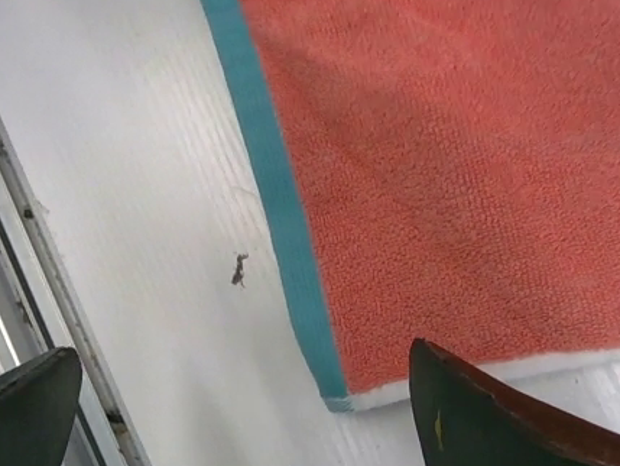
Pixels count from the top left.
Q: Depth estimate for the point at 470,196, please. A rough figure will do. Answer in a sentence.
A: The point at 470,196 appears at a camera distance of 18 cm.
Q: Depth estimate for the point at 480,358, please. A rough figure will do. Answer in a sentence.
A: The point at 480,358 appears at a camera distance of 18 cm.
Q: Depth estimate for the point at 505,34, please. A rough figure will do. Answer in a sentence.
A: The point at 505,34 appears at a camera distance of 18 cm.
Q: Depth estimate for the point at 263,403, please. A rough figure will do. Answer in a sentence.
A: The point at 263,403 appears at a camera distance of 20 cm.
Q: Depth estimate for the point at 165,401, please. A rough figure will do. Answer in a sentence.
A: The point at 165,401 appears at a camera distance of 22 cm.
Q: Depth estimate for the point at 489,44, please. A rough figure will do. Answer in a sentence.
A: The point at 489,44 appears at a camera distance of 18 cm.
